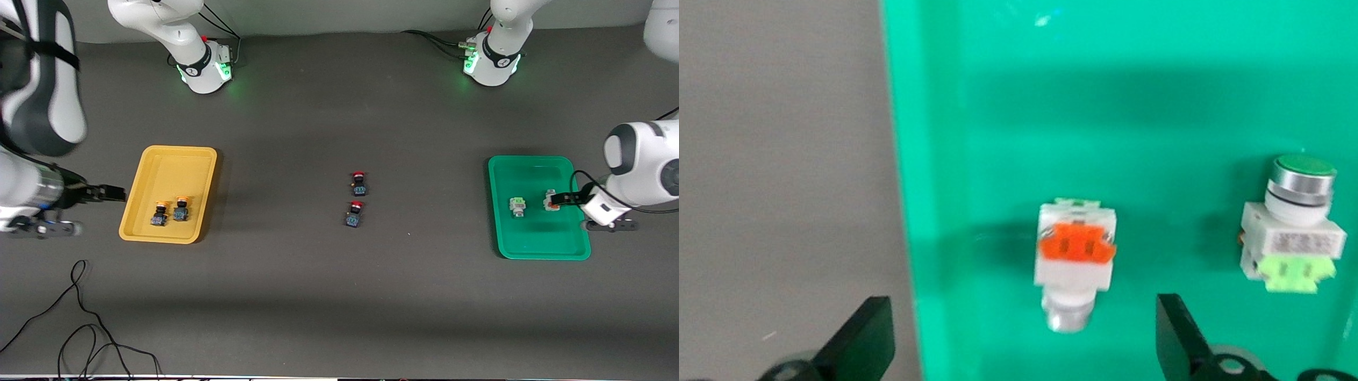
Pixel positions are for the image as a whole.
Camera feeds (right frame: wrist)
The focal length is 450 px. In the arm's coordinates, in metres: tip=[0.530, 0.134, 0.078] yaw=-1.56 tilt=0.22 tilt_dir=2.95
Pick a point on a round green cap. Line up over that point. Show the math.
Round green cap: pixel (1307, 165)
Where the gripper would land: (1037, 252)
Gap right in the image ~ 0.128 m
Gap up in the image ~ 0.038 m
Image right, in the arm's axes = (cos(yaw), sin(yaw)) = (cos(-1.56), sin(-1.56)) = (0.011, -1.000)
Image up, in the arm's axes = (-sin(yaw), cos(yaw)) = (1.000, 0.011)
Move = gap right * image right + gap up * image up = 0.128 * (0.011, -1.000) + 0.038 * (1.000, 0.011) = (0.039, -0.128) m
New position = tip + move = (0.530, 0.134) + (0.039, -0.128) = (0.569, 0.006) m
Length of the move = sqrt(0.039**2 + (-0.128)**2) = 0.134 m
Lined up before moving (within 0.02 m)? 0.134 >= 0.02, so no
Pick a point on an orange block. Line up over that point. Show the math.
Orange block: pixel (1074, 257)
Where the gripper would land: (1037, 252)
Gap right in the image ~ 0.018 m
Gap up in the image ~ -0.002 m
Image right, in the arm's axes = (cos(yaw), sin(yaw)) = (cos(-1.56), sin(-1.56)) = (0.011, -1.000)
Image up, in the arm's axes = (-sin(yaw), cos(yaw)) = (1.000, 0.011)
Move = gap right * image right + gap up * image up = 0.018 * (0.011, -1.000) + (-0.002) * (1.000, 0.011) = (-0.002, -0.018) m
New position = tip + move = (0.530, 0.134) + (-0.002, -0.018) = (0.528, 0.116) m
Length of the move = sqrt((-0.002)**2 + (-0.018)**2) = 0.018 m
Lined up before moving (within 0.02 m)? 0.018 < 0.02, so yes
